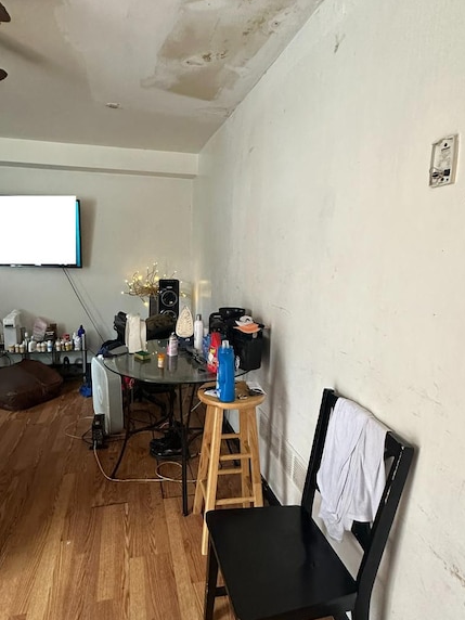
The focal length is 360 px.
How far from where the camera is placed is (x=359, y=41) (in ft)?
4.16

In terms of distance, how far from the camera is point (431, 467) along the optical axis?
1004 millimetres

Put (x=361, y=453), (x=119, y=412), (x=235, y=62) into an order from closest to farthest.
(x=361, y=453) → (x=235, y=62) → (x=119, y=412)

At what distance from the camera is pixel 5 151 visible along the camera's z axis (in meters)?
3.25

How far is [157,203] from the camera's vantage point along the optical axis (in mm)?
4083

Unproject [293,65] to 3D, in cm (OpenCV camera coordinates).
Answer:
(28, -117, 174)

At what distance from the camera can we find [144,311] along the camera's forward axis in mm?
4287

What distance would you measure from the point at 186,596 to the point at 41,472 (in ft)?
4.20

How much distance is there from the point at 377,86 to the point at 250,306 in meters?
1.40

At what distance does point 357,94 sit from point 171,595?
80.2 inches

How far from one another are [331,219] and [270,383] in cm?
102

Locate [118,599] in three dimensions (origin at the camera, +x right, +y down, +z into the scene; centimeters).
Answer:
(-46, 116, 145)

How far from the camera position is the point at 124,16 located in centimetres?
154

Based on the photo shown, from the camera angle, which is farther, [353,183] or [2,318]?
[2,318]

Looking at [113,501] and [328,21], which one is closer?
[328,21]

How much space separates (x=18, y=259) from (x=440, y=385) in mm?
3880

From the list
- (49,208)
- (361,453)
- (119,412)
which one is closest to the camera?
(361,453)

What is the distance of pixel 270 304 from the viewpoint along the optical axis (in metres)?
2.06

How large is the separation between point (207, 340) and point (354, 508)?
4.25 feet

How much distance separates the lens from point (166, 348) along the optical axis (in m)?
2.41

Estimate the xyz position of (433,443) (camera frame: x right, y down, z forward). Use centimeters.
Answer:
(52, 35, 100)

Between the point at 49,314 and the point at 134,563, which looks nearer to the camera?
the point at 134,563

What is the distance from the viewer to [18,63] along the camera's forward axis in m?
1.93
